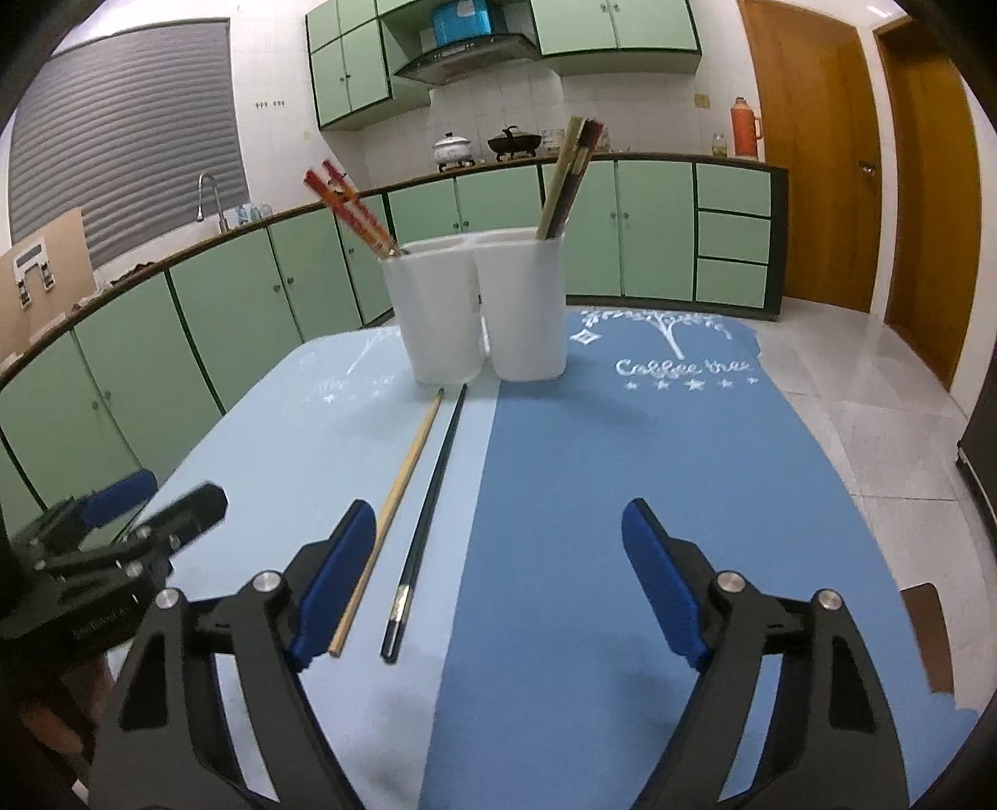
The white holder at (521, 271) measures sixty-seven millimetres across.
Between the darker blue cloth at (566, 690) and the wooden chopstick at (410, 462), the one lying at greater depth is the wooden chopstick.
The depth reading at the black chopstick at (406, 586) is one hundred seventy-three millimetres.
